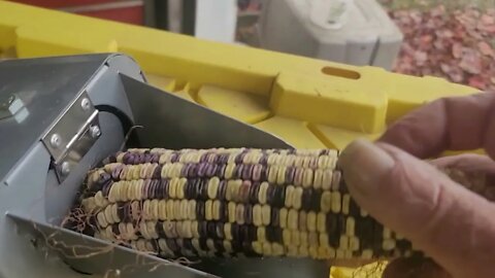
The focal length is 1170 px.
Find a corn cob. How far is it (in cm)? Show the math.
Pixel: (232, 207)
Edge pixels: (84, 195), (415, 250)
Size in pixels = sqrt((415 - 84)^2 + (250 - 195)^2) = 336 px
Real size: about 13.9 cm
Distance from the camera = focal length * real size / size in pixels = 1170 * 13.9 / 336 = 48.4 cm
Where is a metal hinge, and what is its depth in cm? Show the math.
Pixel: (72, 135)
Edge pixels: (57, 176), (89, 98)
Size in pixels = sqrt((89 - 57)^2 + (176 - 98)^2) = 84 px
Real size: about 3.6 cm
Distance from the camera = focal length * real size / size in pixels = 1170 * 3.6 / 84 = 50.1 cm
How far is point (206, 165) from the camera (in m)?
0.491
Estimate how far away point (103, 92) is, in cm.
51.8
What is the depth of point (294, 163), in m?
0.480
